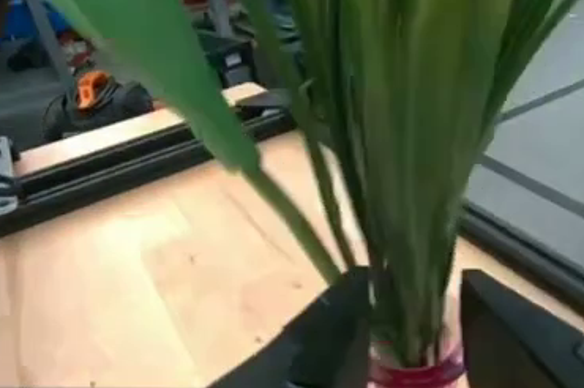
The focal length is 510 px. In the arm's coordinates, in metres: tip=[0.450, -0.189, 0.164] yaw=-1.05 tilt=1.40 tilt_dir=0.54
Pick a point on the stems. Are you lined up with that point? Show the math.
Stems: at (408, 212)
Going straight down, the gripper lands at: (418, 285)
Error right in the picture ≈ -0.001 m
Error up in the picture ≈ -0.003 m
Picture right, in the arm's axes = (cos(yaw), sin(yaw)) = (cos(-1.05), sin(-1.05)) = (0.498, -0.867)
Picture up, in the arm's axes = (-sin(yaw), cos(yaw)) = (0.867, 0.498)
Move = error right * picture right + error up * picture up = -0.001 * (0.498, -0.867) + (-0.003) * (0.867, 0.498) = (-0.003, -0.001) m
Target = tip + move = (0.450, -0.189) + (-0.003, -0.001) = (0.447, -0.190) m
Length of the move = sqrt((-0.003)^2 + (-0.001)^2) = 0.003 m
Lined up (within 0.02 m)? 0.003 < 0.02, so yes
